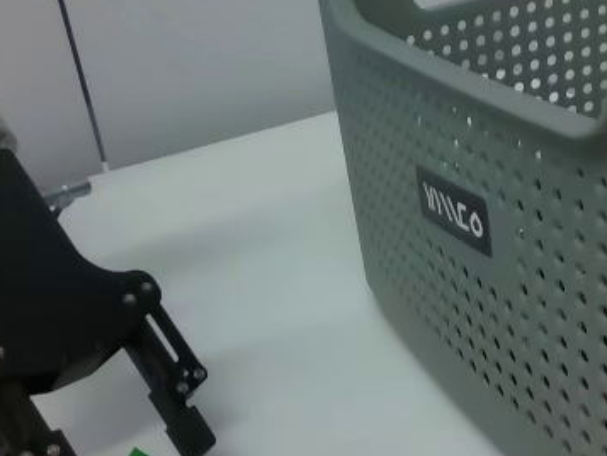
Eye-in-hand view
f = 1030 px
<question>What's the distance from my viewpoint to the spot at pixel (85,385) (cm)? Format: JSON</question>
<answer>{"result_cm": 49.8}</answer>
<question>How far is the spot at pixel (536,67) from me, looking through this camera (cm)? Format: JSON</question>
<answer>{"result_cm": 55.1}</answer>
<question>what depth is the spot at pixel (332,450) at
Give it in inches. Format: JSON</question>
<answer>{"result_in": 16.6}</answer>
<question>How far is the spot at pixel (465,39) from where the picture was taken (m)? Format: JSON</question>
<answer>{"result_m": 0.533}</answer>
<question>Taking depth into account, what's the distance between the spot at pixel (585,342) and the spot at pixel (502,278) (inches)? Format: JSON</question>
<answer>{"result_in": 1.8}</answer>
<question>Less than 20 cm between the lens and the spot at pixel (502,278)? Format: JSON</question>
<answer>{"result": false}</answer>
